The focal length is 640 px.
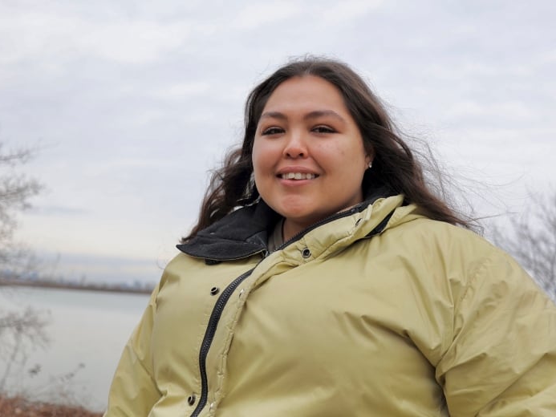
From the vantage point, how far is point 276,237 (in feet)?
7.95

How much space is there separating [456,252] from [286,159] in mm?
631

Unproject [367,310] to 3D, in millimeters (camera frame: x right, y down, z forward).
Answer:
(245, 279, 1729)

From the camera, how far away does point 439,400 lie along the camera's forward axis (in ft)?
5.83

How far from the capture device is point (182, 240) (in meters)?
2.59

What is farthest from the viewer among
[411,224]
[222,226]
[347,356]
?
[222,226]

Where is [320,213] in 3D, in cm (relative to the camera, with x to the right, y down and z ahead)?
(15, 2, 218)

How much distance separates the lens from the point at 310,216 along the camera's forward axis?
7.20ft

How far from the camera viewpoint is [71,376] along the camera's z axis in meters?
11.0

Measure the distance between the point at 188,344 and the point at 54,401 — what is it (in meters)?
9.41

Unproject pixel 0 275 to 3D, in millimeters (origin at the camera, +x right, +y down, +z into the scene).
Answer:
(-6107, 1474, 14131)

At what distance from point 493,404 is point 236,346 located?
723 mm

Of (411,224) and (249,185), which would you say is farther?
(249,185)

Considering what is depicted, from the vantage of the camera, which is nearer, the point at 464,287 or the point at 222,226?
the point at 464,287

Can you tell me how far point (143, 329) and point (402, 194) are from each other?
1.09 meters

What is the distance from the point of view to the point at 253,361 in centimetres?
181

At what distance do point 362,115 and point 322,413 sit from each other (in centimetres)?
101

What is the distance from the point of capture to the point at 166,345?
6.84ft

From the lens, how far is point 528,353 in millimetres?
1664

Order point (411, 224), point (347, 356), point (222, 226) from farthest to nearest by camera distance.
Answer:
point (222, 226) > point (411, 224) > point (347, 356)

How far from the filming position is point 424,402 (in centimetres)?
174

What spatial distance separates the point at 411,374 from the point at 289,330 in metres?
0.35

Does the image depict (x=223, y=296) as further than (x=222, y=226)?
No
